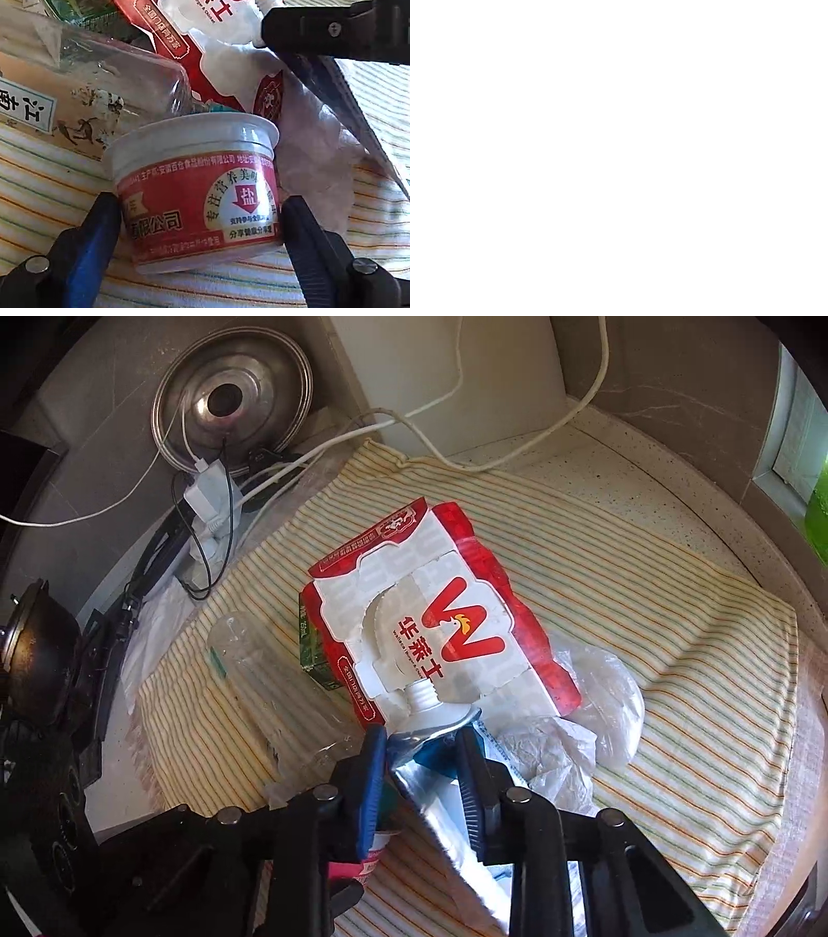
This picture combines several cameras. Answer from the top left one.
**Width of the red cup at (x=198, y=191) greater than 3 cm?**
Yes

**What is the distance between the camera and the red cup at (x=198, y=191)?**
It's about 9.5 cm away.

